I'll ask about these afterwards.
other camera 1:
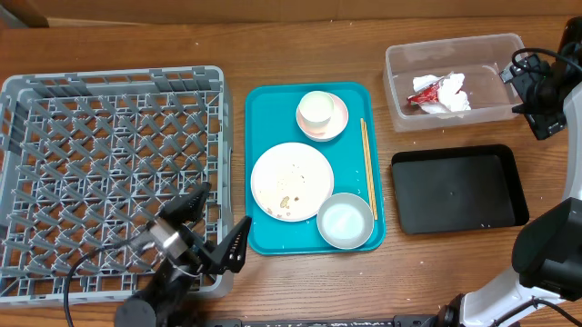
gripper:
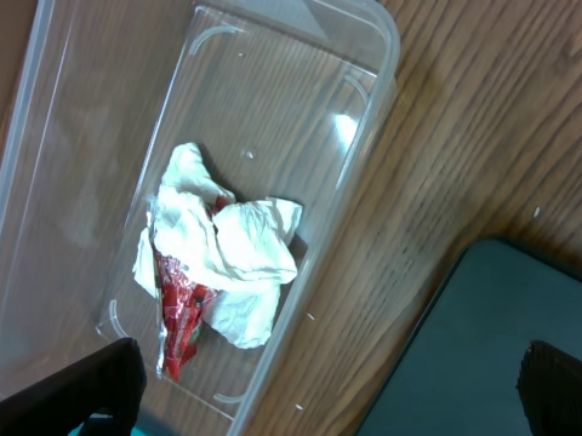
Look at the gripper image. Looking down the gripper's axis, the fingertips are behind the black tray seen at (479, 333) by 13 cm.
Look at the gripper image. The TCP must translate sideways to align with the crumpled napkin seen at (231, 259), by 7 cm left.
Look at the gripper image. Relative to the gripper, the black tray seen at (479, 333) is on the right.
